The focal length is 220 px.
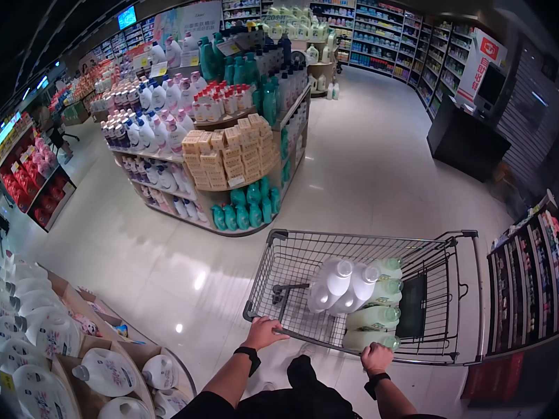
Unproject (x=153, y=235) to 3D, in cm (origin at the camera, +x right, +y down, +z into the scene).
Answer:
(-111.5, 22.5, 166.6)

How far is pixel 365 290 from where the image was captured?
69.0cm

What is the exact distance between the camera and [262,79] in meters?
1.096

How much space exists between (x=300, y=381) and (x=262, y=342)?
71.6 centimetres

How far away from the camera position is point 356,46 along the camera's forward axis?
14.850 feet

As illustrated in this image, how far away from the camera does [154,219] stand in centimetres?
176.7

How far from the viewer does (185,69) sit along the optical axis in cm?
98.5

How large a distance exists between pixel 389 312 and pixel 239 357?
53.6 cm

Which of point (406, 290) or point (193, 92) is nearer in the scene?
point (406, 290)

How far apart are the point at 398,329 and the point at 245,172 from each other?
3.541 ft

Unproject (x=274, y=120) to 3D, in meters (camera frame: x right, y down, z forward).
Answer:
(-0.026, -0.521, 1.187)

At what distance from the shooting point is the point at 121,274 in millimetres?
1462

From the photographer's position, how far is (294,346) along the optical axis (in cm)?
121.2

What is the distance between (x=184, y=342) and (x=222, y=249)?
79.2cm

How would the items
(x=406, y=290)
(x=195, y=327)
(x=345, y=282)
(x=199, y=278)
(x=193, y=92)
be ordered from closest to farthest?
(x=345, y=282), (x=406, y=290), (x=193, y=92), (x=195, y=327), (x=199, y=278)

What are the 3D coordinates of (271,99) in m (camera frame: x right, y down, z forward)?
(-0.044, -0.597, 1.055)

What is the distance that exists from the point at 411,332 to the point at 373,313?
208 mm

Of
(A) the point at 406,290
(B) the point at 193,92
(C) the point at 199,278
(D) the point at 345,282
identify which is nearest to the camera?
(D) the point at 345,282

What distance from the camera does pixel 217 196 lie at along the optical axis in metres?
1.405

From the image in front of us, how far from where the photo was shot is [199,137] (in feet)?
3.111

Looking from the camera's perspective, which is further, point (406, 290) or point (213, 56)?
point (213, 56)

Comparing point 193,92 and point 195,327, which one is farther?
point 195,327

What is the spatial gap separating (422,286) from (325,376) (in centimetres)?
84.8
